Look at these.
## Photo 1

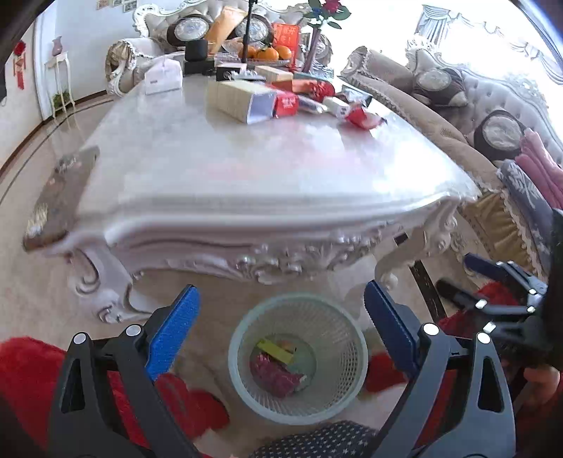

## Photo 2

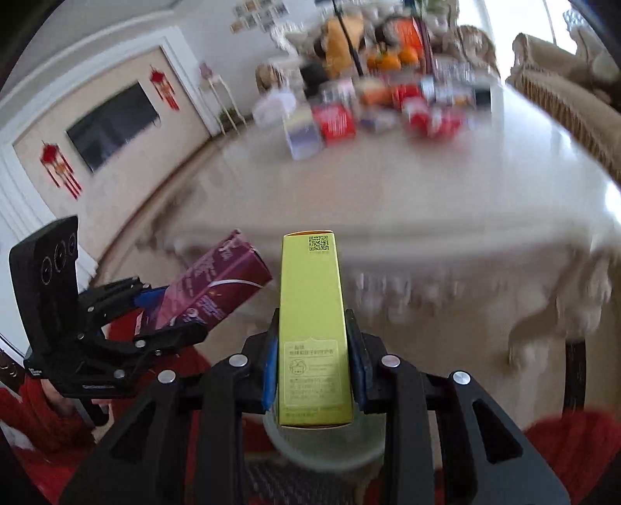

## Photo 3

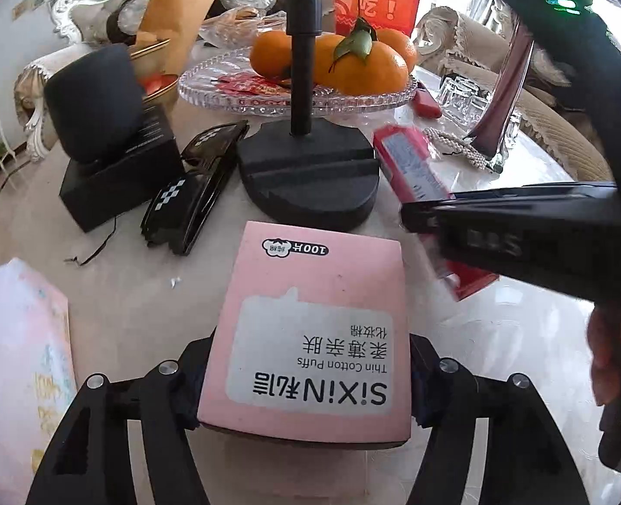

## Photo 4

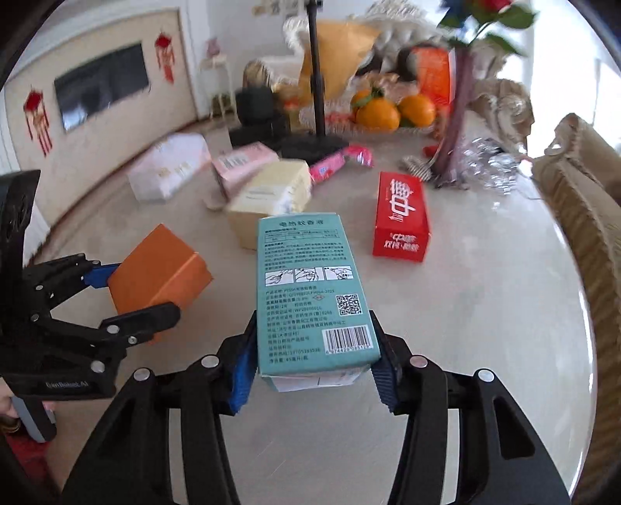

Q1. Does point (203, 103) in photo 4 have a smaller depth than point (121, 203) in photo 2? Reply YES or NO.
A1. NO

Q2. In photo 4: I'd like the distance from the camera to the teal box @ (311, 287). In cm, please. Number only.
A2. 9.1

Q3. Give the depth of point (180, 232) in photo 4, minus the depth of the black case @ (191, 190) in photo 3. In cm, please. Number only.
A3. 9.1

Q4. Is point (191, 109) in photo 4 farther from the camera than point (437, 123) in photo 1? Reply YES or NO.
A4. YES

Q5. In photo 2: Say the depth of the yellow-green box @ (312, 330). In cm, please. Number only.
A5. 9.1

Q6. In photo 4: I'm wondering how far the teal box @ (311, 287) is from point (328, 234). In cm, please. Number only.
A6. 3.1

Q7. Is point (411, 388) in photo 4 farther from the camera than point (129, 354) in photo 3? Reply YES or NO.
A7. NO

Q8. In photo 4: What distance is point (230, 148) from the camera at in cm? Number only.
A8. 42.5

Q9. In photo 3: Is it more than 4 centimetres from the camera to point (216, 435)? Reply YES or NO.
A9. YES

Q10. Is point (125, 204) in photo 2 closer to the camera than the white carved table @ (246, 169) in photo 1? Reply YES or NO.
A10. NO

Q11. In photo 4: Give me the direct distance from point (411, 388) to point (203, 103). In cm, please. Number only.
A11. 377.8

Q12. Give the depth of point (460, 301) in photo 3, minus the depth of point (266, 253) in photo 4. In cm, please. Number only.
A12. 2.9

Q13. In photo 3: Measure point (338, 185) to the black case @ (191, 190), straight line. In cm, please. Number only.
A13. 9.4

